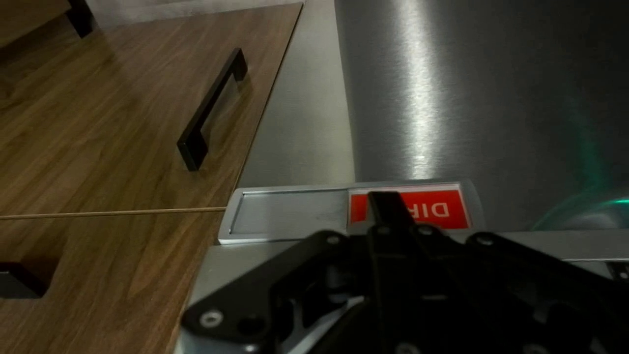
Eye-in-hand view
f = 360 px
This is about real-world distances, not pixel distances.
The spot at (247, 187) and the spot at (151, 68) sit about 412 millimetres from each other.
Measured from the camera, the spot at (501, 110) is 331 millimetres away.
From where the picture was taken, the spot at (247, 187) is about 283 millimetres away.
Along the camera's viewing axis, the spot at (21, 22) is 663 millimetres out.
The range from the camera to the spot at (151, 68) is 583 millimetres.
Of the spot at (40, 87) and the spot at (489, 202), the one farther from the camera is the spot at (40, 87).
The spot at (193, 334) appears at a camera distance of 79 millimetres.
The distance of the spot at (501, 110) from the spot at (193, 334) is about 335 millimetres.
